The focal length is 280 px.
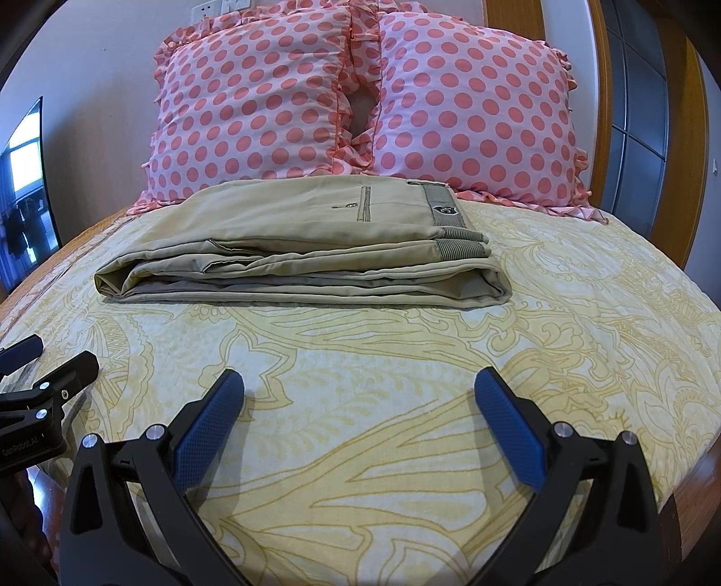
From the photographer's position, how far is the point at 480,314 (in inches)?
6.08

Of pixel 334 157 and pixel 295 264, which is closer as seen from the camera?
pixel 295 264

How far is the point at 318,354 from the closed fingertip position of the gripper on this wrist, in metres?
0.024

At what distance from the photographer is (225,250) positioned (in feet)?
0.547

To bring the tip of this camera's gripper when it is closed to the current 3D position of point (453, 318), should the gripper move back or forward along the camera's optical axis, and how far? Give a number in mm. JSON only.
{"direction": "forward", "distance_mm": 25}

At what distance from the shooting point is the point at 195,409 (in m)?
0.077

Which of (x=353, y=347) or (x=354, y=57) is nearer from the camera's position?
(x=353, y=347)

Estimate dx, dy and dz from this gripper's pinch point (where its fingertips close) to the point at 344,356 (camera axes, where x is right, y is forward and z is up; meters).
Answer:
(-0.010, 0.003, 0.006)

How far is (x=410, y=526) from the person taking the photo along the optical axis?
0.066 m

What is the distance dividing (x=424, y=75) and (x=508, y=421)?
472mm

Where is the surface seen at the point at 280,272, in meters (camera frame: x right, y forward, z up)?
(-0.051, 0.168, 0.014)

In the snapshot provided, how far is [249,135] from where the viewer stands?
390 millimetres

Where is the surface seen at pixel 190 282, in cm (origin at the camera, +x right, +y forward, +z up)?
(-12.4, 17.4, 0.9)

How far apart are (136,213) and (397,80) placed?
567mm

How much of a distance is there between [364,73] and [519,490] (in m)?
0.603

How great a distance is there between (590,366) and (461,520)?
10.7 centimetres

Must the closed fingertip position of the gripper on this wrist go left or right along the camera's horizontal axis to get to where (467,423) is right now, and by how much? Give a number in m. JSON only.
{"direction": "right", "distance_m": 0.043}

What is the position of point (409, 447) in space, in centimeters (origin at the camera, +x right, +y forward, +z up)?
(1.8, 9.3, -5.8)

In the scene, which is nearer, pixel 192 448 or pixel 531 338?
pixel 192 448

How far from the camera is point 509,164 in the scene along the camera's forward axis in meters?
0.357

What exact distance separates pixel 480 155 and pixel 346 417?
1.354 ft

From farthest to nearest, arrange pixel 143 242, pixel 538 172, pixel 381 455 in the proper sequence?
1. pixel 538 172
2. pixel 143 242
3. pixel 381 455

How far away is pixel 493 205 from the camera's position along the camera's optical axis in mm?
369

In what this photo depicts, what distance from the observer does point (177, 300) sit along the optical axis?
17.1cm

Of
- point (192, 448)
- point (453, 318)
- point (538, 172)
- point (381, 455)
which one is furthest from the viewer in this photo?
point (538, 172)

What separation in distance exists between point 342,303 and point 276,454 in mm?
98

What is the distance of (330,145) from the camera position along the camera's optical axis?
0.419 metres
